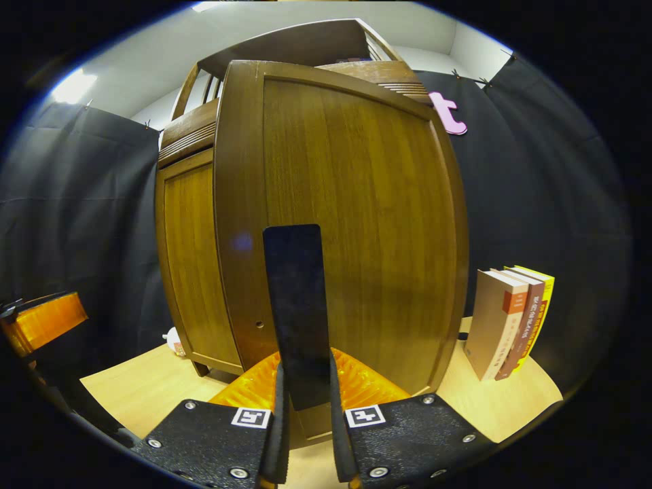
Seen from the camera, the surface at (284, 142) lies at a depth of 15.6 centimeters.
When the surface at (468, 161) and the surface at (341, 361) are compared by camera distance, the farther is the surface at (468, 161).
The surface at (284, 142) and the surface at (185, 322) are 47.8 centimeters apart.
The surface at (185, 322) has a depth from the camera of 39.2 centimeters.
In camera coordinates, the surface at (450, 139) has a depth of 70.4 centimeters.
Between the surface at (177, 204) and the surface at (163, 353), the lens is nearest to the surface at (177, 204).
